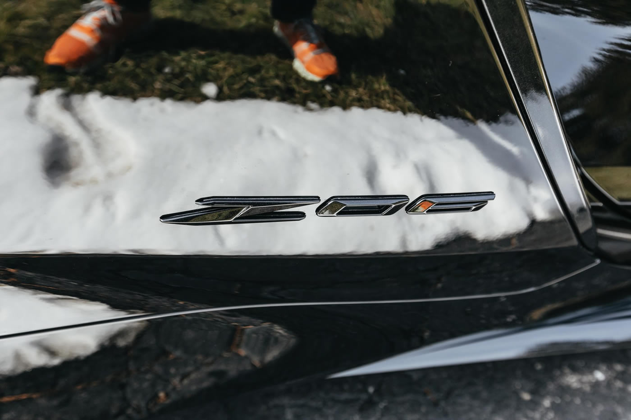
- Tell me the distance from the viewpoint to the z06 badge @ (x=326, y=209).
- It's roughly 34.8 cm from the lens.
- Quick question, how long is the z06 badge @ (x=326, y=209)?
- Best guess, 17.5 cm.
